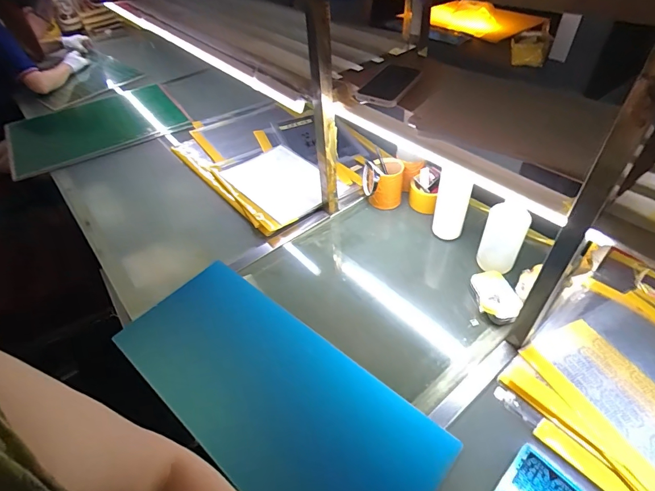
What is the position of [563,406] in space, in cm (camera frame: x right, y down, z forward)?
(36.9, 25.2, 60.8)

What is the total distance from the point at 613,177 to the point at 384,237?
575 millimetres

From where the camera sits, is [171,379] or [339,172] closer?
[171,379]

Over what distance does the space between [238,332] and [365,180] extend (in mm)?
483

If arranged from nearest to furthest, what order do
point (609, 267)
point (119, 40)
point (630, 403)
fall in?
1. point (630, 403)
2. point (609, 267)
3. point (119, 40)

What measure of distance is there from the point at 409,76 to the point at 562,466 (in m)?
0.70

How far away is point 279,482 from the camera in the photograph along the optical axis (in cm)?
60.4

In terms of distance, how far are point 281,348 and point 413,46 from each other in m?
0.70

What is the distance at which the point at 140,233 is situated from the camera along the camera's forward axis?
96.7 cm

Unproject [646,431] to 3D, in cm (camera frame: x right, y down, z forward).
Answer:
(46.8, 27.3, 57.0)

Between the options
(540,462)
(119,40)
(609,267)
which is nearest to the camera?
(540,462)

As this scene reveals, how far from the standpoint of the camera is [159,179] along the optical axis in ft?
3.57

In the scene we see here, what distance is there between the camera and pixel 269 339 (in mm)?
753

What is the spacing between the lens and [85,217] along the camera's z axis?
3.204ft

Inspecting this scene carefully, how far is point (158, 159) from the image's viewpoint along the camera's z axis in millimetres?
1126

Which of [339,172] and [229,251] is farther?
[339,172]

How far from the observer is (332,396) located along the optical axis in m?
0.68

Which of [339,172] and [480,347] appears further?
[339,172]

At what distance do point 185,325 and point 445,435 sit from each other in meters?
0.51

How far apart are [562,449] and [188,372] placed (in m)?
0.63

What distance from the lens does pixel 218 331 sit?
765 millimetres

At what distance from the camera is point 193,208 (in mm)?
1010

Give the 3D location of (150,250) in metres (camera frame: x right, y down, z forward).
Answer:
(-0.412, 0.011, 0.905)
